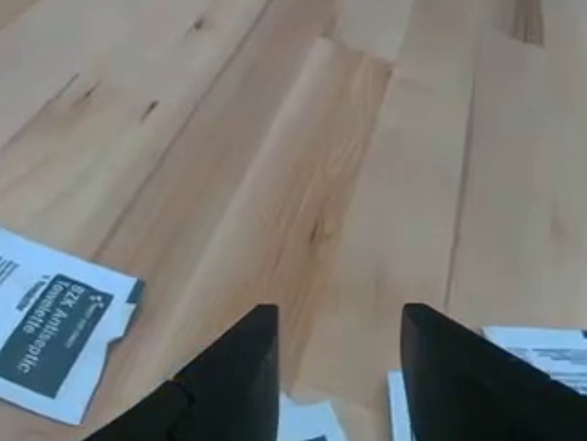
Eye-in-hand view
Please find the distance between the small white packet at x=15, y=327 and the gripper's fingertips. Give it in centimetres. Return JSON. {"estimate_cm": 11.2}
